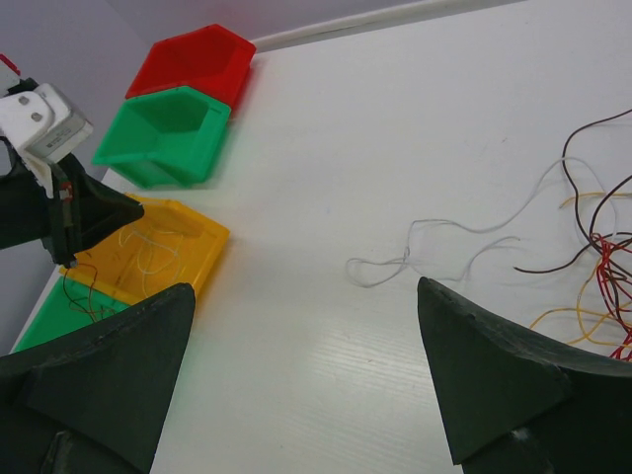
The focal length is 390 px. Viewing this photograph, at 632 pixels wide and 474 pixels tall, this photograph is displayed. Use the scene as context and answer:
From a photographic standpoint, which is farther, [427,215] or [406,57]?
[406,57]

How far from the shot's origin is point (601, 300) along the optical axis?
28.2 centimetres

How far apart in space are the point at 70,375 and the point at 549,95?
433mm

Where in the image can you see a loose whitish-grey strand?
(434, 221)

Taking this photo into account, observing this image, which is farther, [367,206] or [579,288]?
[367,206]

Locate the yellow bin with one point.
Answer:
(149, 252)

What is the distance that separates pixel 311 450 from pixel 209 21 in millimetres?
674

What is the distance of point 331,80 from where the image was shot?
0.524m

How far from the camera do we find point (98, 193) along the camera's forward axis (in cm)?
34.6

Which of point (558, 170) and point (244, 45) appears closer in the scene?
point (558, 170)

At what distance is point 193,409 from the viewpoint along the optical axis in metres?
0.399

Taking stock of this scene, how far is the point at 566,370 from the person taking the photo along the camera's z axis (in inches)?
2.53

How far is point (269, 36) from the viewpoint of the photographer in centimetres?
65.0

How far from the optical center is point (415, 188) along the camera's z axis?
394 millimetres

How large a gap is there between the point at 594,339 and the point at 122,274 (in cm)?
53.0

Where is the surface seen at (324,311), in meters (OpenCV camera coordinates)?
(0.006, 0.070, 0.380)

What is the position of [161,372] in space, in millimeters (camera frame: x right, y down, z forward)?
(-47, 40, 118)

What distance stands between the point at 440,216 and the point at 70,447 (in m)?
0.341

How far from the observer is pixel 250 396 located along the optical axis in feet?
1.234
